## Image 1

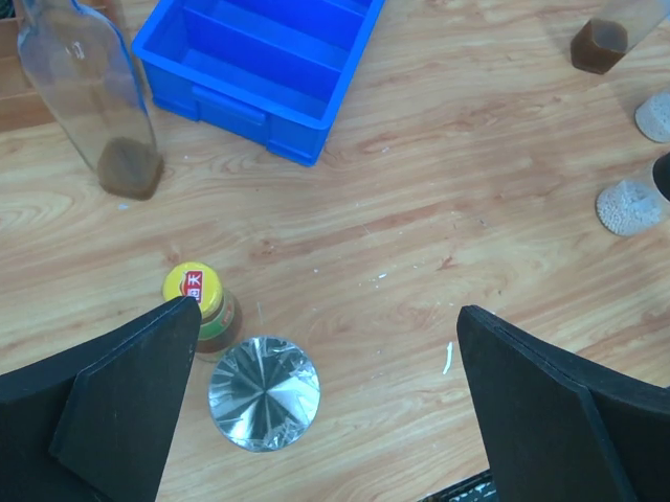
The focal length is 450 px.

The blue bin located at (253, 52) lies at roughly 486 mm from the camera.
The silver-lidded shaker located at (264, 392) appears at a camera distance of 272 mm.
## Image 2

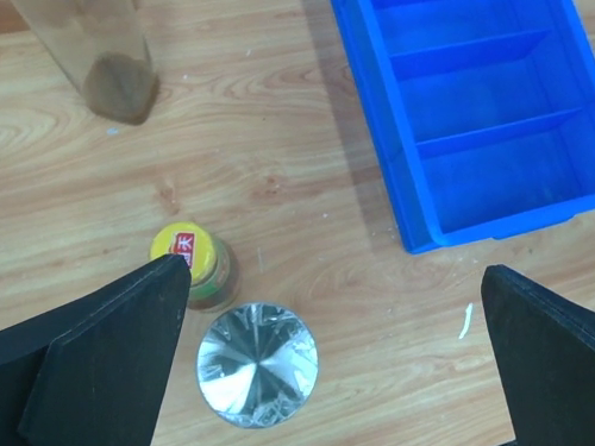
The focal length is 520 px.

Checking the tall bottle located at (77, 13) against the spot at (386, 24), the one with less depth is the tall bottle located at (77, 13).
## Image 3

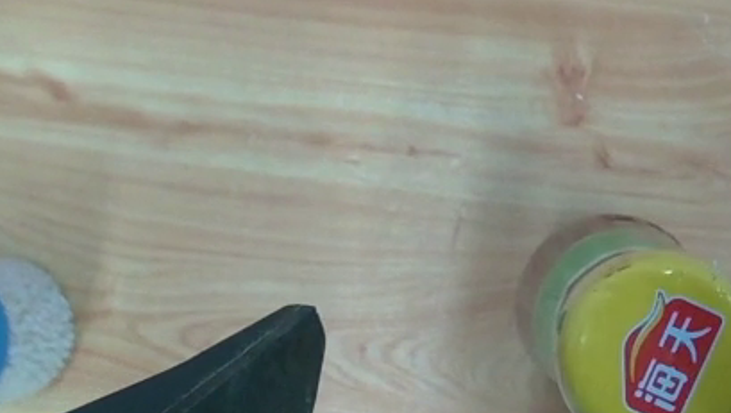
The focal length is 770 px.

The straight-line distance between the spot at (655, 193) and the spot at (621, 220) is 17 mm.
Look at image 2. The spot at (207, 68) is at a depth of 487 mm.
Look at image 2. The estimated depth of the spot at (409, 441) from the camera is 438 mm.
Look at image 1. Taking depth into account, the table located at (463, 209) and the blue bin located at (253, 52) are 289 mm apart.
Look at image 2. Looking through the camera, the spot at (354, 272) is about 462 mm away.
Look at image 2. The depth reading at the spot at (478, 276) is 471 mm.
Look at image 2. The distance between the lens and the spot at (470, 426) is 445 mm.
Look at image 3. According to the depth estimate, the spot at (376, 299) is 314 mm from the camera.
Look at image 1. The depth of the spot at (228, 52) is 500 mm.
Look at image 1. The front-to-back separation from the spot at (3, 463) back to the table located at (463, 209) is 458 mm.
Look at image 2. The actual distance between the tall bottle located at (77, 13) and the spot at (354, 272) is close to 291 mm.
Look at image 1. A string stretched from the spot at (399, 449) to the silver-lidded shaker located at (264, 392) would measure 209 mm.
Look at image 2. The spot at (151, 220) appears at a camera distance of 455 mm.
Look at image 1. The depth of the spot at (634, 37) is 569 mm.
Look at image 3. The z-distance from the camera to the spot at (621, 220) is 293 mm.
